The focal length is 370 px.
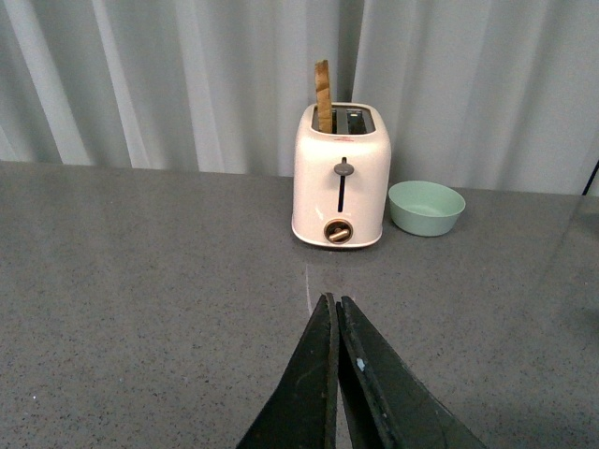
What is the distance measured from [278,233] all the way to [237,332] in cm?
20.9

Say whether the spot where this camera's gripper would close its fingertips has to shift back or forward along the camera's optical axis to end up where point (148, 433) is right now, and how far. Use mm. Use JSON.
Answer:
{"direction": "forward", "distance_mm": 214}

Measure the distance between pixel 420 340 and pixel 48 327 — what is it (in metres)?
0.415

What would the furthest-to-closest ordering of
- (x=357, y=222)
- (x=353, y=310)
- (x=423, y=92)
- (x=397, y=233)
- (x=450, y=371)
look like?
(x=423, y=92) → (x=397, y=233) → (x=357, y=222) → (x=450, y=371) → (x=353, y=310)

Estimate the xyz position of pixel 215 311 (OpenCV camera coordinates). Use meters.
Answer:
(-0.098, 0.097, 0.439)

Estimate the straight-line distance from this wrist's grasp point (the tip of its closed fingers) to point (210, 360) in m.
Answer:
0.317

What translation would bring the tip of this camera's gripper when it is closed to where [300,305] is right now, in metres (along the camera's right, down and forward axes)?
(-0.007, 0.070, 0.350)

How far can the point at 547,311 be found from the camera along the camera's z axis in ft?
1.476

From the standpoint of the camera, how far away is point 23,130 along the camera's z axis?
2.572ft

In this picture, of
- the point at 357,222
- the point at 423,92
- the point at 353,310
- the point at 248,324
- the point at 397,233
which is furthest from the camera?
the point at 423,92

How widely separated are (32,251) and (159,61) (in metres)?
0.395

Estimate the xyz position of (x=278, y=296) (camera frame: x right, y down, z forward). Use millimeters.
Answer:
(-26, 82, 464)

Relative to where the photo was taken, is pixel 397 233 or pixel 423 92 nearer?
pixel 397 233

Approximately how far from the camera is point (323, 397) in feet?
0.209

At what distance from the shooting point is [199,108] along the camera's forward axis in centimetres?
70.4

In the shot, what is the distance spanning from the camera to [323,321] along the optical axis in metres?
0.085

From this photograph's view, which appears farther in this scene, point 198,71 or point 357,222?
point 198,71

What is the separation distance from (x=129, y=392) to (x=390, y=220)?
0.450 m

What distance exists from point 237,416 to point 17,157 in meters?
0.807

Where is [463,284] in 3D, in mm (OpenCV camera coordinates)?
(216, 72, 489)

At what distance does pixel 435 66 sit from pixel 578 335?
456 mm

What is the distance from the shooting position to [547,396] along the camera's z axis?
0.354 metres

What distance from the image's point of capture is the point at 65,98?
71.9 cm

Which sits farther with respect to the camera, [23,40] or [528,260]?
[23,40]

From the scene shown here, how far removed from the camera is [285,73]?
2.130ft

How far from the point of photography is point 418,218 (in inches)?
22.00

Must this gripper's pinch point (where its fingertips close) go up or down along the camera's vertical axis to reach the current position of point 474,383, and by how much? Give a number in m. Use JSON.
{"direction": "down", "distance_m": 0.129}
